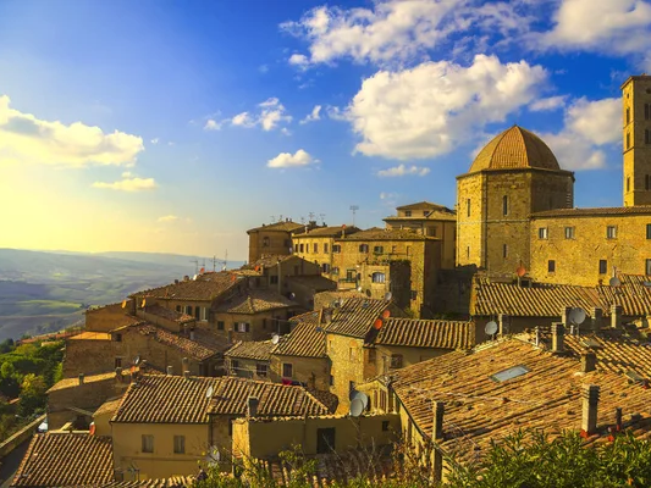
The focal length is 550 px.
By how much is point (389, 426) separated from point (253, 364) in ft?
59.1

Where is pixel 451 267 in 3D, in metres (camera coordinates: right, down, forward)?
(12.39, 2.35, 53.85)

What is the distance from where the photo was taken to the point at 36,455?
21845 millimetres

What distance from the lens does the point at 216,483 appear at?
34.0 feet

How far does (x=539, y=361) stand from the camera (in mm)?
15563

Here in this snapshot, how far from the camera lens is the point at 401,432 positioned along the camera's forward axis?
587 inches

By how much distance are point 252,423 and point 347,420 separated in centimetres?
266

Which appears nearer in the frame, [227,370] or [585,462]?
[585,462]

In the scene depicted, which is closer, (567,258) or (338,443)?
(338,443)

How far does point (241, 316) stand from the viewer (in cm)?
4463

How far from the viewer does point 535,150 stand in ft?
154

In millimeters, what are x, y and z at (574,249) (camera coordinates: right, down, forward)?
(18956, 425, 41682)

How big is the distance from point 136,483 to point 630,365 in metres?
14.0

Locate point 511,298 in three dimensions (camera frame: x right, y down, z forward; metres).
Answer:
(9.07, 2.66, 26.74)

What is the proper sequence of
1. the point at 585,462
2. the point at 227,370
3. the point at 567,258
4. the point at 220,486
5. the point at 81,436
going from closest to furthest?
the point at 585,462
the point at 220,486
the point at 81,436
the point at 227,370
the point at 567,258

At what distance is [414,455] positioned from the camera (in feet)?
37.5

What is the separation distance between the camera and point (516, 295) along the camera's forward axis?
2698cm

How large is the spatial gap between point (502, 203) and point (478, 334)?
24191mm

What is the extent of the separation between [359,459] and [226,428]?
9039 millimetres

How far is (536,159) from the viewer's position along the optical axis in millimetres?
46237

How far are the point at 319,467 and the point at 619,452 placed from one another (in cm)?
772

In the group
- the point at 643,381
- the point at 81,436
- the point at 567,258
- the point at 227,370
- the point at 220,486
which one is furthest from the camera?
the point at 567,258
